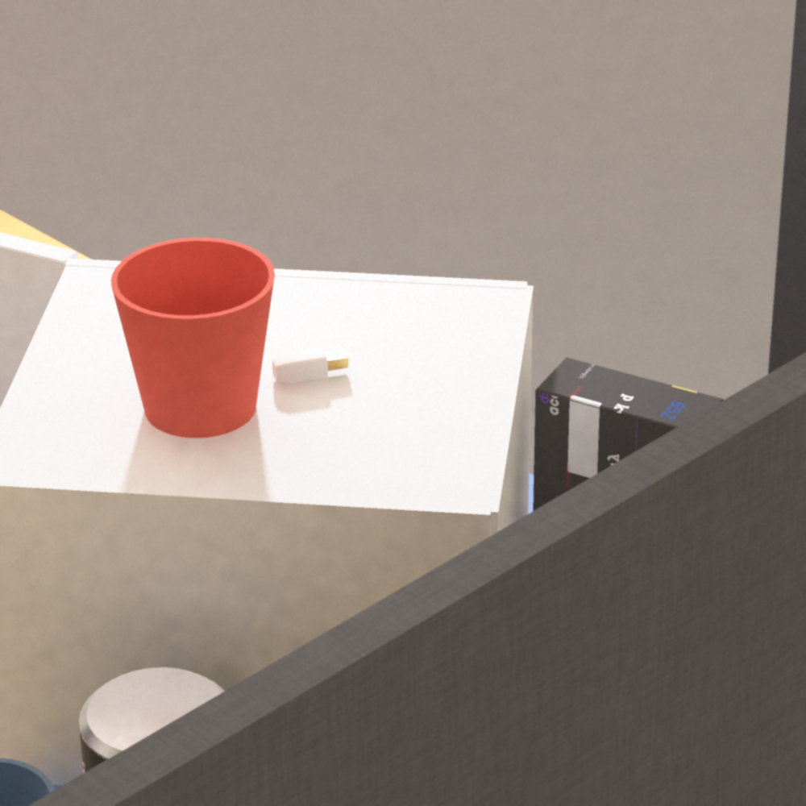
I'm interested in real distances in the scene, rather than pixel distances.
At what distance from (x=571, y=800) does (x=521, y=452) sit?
375 mm

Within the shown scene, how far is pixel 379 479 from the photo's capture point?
50.88 inches

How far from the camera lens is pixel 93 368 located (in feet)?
4.538

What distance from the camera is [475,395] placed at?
135.8 centimetres

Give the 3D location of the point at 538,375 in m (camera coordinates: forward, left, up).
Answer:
(3.424, -0.176, 0.036)

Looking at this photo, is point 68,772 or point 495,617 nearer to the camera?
point 495,617

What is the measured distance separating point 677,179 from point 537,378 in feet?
1.969

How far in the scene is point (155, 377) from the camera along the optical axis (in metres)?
1.306

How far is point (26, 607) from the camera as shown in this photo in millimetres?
1328

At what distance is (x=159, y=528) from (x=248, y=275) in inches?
5.48

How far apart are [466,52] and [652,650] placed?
3258 millimetres

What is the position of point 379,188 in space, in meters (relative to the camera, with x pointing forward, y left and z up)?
(3.871, 0.035, 0.314)

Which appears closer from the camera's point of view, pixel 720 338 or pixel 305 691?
pixel 305 691

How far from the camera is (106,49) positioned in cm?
429.0

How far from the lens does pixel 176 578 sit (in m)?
1.308

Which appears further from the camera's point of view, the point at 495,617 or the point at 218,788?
the point at 495,617

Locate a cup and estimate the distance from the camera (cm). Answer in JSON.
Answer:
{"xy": [196, 352], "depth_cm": 128.9}

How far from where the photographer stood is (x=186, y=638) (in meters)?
1.327
